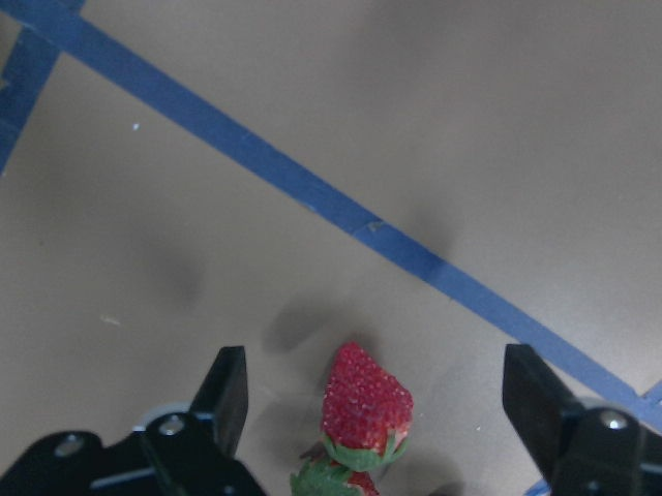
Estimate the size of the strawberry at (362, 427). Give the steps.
Actual size ≈ 3.3 cm
Opposite edges: (353, 469), (377, 365)
Apparent size = √((377 − 353)² + (469 − 365)²) = 107 px
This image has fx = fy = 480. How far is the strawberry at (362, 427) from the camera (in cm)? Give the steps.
Distance from the camera = focal length × actual size ÷ apparent size = 480 × 3.3 ÷ 107 = 14.8 cm
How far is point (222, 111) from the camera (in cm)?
13.1
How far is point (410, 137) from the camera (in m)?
0.138
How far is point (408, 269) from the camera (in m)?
0.157
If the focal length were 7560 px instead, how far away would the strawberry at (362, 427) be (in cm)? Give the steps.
Distance from the camera = focal length × actual size ÷ apparent size = 7560 × 3.3 ÷ 107 = 233.2 cm
